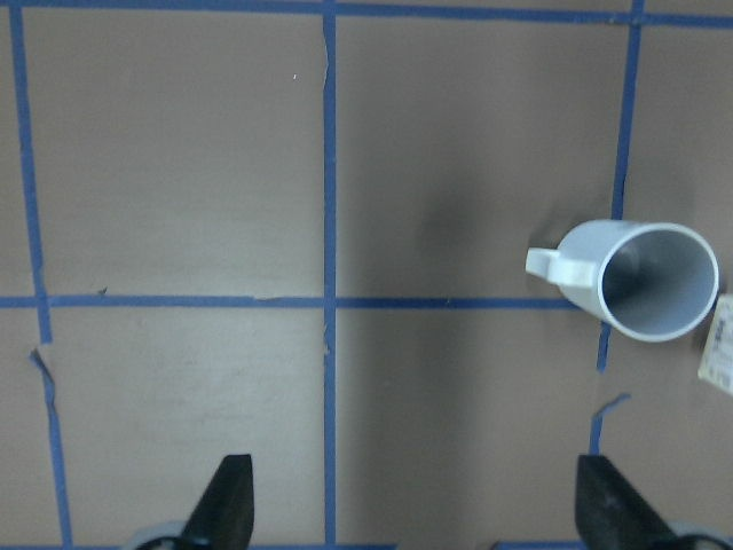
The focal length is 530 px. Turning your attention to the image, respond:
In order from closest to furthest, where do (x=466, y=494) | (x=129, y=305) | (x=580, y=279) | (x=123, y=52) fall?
(x=580, y=279)
(x=123, y=52)
(x=129, y=305)
(x=466, y=494)

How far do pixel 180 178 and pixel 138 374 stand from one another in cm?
17.2

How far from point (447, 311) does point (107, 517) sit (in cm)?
35.9

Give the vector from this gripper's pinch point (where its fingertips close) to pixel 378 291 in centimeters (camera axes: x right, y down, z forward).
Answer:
(-0.5, -4.5, 29.0)

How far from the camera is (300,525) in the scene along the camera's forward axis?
19.19 inches

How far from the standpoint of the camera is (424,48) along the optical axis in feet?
1.371

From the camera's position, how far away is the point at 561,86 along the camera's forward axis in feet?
1.398

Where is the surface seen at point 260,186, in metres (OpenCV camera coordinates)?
(-0.089, -0.074, 0.432)

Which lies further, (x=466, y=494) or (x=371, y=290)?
(x=466, y=494)

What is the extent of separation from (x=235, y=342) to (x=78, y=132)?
20.9cm

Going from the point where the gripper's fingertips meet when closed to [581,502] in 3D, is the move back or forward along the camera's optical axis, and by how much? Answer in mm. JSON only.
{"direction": "back", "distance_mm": 18}

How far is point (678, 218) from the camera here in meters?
0.449

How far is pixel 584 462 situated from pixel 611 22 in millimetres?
397

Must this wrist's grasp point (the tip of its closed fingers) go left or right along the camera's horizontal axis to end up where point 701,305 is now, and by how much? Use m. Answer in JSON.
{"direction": "right", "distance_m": 0.216}

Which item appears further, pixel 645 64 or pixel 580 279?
pixel 645 64

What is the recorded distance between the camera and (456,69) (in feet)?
1.382

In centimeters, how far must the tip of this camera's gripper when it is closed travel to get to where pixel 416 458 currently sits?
33.7

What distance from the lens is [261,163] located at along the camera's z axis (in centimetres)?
42.9

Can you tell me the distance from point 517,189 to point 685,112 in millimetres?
150

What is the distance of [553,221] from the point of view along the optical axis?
0.445 m

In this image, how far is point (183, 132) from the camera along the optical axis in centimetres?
42.3

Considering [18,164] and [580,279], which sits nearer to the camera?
[580,279]

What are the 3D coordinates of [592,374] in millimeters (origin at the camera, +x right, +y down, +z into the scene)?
(198, 86, 470)

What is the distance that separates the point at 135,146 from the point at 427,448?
0.356 m

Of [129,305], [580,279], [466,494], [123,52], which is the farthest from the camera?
[466,494]

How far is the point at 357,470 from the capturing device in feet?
1.572

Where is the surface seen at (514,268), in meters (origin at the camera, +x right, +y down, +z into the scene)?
(0.123, -0.007, 0.451)
